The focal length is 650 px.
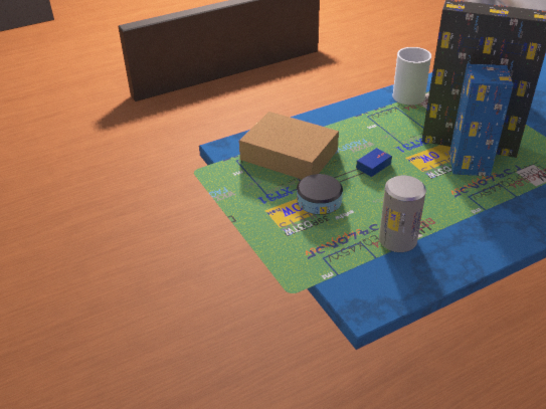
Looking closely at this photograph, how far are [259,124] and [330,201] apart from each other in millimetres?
265

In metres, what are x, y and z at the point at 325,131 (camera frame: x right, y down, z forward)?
(0.105, -0.148, 1.314)

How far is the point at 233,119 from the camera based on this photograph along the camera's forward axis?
2.554 metres

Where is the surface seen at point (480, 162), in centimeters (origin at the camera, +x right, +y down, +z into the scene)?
(39.9, -8.1, 125.1)

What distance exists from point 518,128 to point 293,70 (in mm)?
1674

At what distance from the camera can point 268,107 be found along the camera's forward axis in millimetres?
2618

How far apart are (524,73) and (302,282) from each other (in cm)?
57.5

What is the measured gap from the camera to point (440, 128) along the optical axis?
52.31 inches

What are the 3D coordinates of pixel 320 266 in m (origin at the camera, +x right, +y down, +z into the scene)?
(0.079, 0.104, 1.090)

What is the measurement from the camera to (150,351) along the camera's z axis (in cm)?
170.5

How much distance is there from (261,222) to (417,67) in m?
0.527

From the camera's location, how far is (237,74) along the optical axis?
282.2 cm

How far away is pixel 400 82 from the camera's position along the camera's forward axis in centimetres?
145.4

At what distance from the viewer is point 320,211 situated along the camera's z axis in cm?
118.1

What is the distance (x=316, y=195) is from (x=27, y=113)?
181.0 cm

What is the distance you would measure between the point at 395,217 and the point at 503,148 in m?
0.388

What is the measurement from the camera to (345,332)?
3.298 feet

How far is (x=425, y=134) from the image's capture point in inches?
53.10

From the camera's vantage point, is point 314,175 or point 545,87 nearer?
point 314,175
